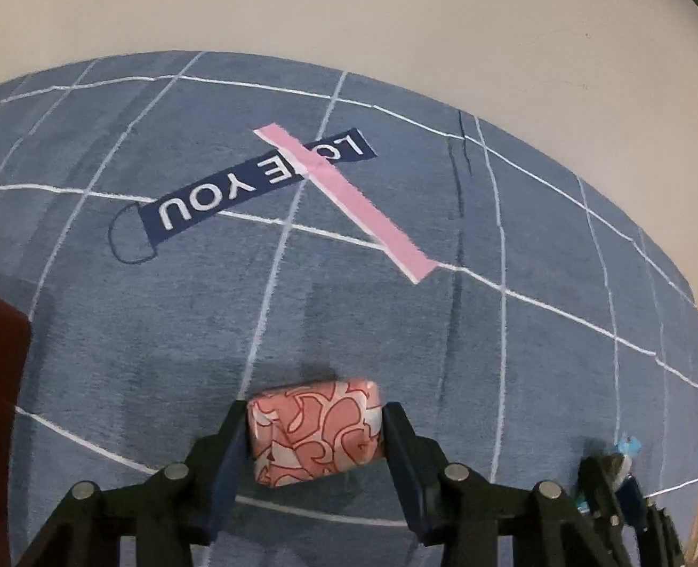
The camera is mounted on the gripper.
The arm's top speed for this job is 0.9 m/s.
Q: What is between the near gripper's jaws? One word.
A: Block
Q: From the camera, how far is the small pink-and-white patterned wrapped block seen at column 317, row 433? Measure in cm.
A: Around 9.9 cm.
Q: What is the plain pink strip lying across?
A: The pink strip lies across the navy strap.
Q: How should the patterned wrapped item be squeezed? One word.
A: Gently
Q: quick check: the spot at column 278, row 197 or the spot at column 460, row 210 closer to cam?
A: The spot at column 278, row 197.
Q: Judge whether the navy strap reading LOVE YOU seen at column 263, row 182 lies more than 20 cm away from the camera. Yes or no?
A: No.
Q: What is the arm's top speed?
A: 0.9 m/s
